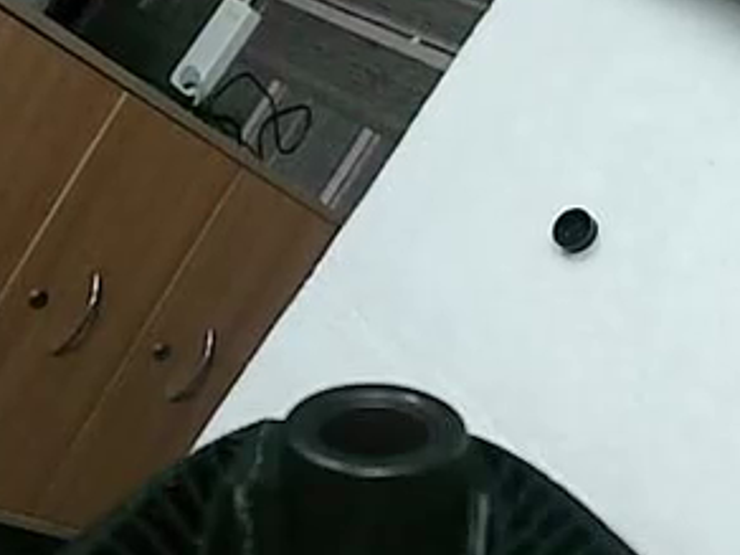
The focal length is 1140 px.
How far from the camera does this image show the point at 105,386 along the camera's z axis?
1452 millimetres

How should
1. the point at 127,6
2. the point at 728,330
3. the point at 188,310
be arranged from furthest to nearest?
the point at 127,6, the point at 188,310, the point at 728,330

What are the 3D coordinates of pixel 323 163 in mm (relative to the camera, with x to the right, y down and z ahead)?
(-66, -162, 1624)

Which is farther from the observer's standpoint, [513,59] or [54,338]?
[54,338]

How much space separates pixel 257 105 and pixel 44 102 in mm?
548

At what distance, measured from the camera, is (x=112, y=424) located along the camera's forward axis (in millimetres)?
1478

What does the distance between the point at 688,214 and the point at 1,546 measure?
1597mm

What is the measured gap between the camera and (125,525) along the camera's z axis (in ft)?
0.379

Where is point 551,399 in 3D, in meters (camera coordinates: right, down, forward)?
(0.064, 0.043, 0.402)

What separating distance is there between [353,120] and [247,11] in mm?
363

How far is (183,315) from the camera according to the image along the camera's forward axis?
4.862 feet

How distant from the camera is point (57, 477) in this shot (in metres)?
1.461

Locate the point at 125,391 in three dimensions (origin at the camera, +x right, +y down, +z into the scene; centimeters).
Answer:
(-31.3, 14.6, 147.1)

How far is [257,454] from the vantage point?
5.12 inches

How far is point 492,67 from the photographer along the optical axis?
0.476m

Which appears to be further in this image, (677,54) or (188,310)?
(188,310)

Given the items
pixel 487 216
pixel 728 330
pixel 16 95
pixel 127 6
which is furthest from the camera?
pixel 127 6

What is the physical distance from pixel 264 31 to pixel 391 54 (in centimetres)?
30.2

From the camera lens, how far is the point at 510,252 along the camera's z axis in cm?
43.6

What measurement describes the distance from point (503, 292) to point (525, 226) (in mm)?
27

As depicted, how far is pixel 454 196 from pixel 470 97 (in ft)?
0.146

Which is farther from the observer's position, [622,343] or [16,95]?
[16,95]

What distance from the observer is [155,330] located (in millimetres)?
1465
